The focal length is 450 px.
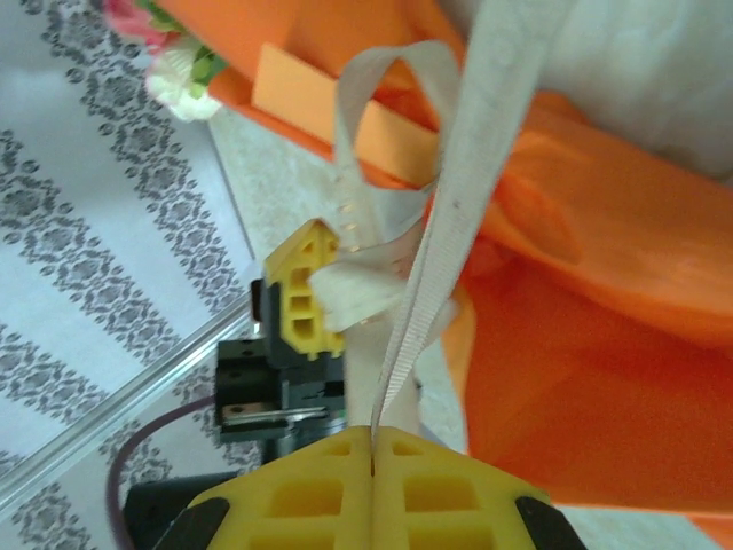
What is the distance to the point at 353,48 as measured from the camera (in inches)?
6.66

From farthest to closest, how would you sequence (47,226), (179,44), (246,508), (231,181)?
(231,181)
(47,226)
(179,44)
(246,508)

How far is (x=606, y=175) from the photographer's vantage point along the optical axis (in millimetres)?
147

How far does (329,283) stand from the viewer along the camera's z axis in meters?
0.164

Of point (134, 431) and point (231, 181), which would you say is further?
point (134, 431)

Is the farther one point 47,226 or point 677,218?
point 47,226

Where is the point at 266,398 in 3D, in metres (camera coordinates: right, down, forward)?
(-0.050, 0.059, 0.225)

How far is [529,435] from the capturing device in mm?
170

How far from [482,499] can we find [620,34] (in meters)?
0.165

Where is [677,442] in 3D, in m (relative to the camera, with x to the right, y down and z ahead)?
(0.105, 0.055, 0.151)

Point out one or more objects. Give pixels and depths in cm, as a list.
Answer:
- ribbon (451, 228): 8.6 cm
- paper (596, 379): 17.8 cm

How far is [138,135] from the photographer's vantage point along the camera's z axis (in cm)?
47.7

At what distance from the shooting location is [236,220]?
2.212 ft

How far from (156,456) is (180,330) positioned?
0.200 m

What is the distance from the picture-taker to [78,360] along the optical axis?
621 mm

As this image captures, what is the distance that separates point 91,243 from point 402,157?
46.8cm

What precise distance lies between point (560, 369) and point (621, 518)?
11.21 inches

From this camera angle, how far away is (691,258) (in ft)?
0.439
